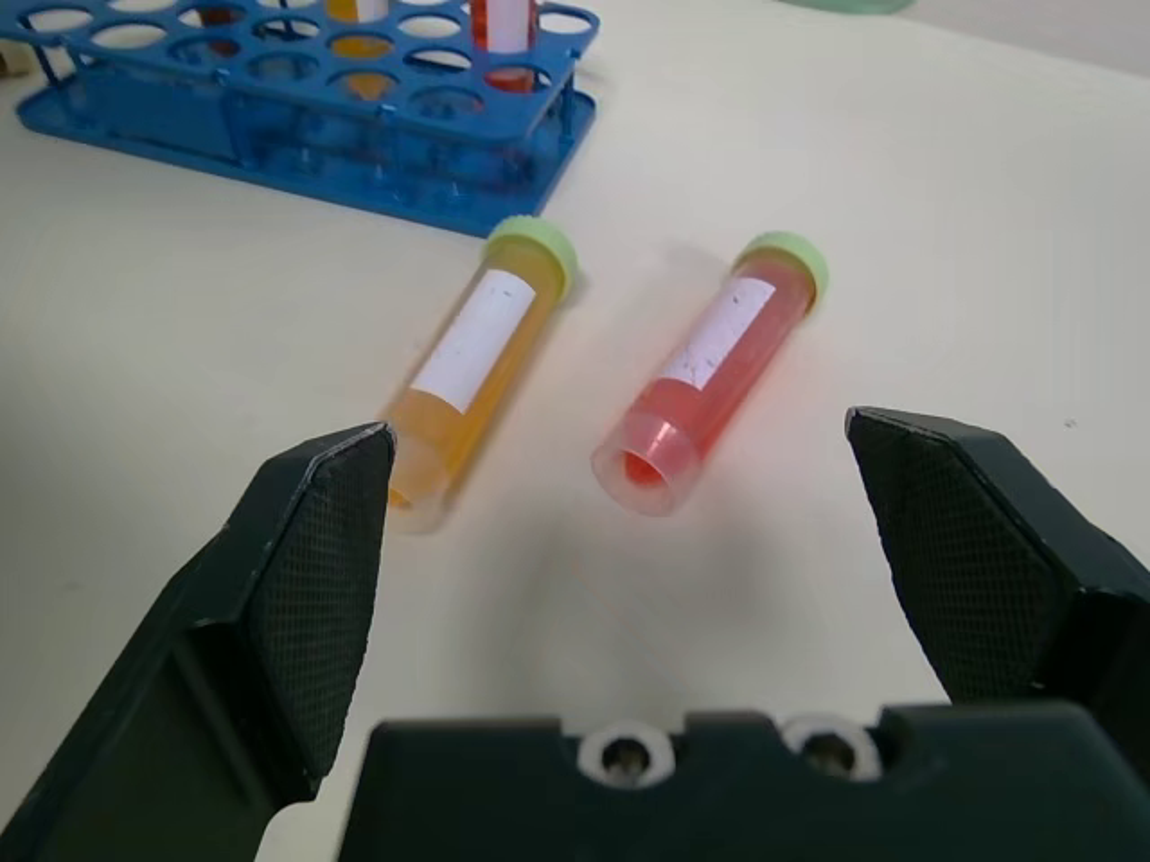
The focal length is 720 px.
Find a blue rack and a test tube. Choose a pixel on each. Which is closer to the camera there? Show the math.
Blue rack: pixel (248, 90), depth ≈ 27.0 cm
Test tube: pixel (649, 462), depth ≈ 19.5 cm
Comparison: 19.5 < 27.0
Answer: test tube
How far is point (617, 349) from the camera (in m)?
0.236
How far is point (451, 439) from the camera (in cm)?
19.5
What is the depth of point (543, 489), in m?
0.200
